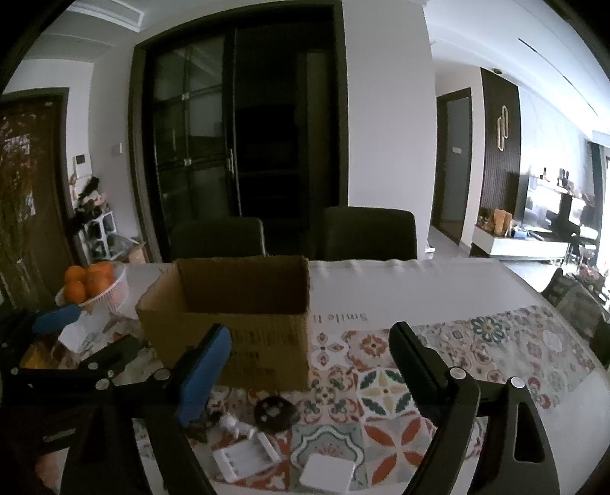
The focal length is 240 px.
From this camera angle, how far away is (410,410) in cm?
26.3

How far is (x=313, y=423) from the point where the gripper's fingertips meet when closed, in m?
0.222

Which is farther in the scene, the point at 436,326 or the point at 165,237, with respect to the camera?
the point at 165,237

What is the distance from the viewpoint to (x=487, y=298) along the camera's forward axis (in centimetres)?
48.1

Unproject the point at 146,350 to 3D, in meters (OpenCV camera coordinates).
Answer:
(-0.318, 0.174, 0.358)

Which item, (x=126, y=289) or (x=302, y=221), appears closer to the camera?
(x=126, y=289)

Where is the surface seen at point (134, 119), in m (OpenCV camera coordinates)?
(-1.284, -1.055, 1.132)

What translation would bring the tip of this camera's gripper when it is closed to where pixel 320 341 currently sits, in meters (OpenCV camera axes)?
(0.021, 0.106, 0.276)

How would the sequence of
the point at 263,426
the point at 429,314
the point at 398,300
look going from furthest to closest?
the point at 398,300
the point at 429,314
the point at 263,426

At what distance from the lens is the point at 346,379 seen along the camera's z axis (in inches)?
12.95

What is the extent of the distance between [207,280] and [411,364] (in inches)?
14.52

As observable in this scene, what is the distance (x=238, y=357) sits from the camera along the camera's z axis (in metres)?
0.270

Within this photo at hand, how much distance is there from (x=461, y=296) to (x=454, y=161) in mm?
3037

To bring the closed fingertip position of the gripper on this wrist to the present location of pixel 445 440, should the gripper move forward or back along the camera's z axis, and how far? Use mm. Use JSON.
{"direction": "back", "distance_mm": 86}

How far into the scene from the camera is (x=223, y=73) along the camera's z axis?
112.2 centimetres

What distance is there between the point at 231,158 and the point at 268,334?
145.4 cm

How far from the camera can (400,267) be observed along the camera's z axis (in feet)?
2.130

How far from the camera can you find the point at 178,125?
4.202 ft

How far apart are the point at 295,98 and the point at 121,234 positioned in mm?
1739

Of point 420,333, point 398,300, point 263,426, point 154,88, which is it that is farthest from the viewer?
point 154,88

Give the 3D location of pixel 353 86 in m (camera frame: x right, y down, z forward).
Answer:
(0.270, -1.051, 1.094)

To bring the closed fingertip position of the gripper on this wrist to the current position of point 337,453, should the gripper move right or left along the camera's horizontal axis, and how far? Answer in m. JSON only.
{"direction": "right", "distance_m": 0.035}

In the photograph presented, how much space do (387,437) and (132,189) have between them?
200.5 centimetres

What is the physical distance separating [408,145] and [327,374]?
4.696ft

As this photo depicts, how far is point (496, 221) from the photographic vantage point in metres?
1.940

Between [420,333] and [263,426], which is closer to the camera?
[263,426]

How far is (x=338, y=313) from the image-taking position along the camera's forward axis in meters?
0.476
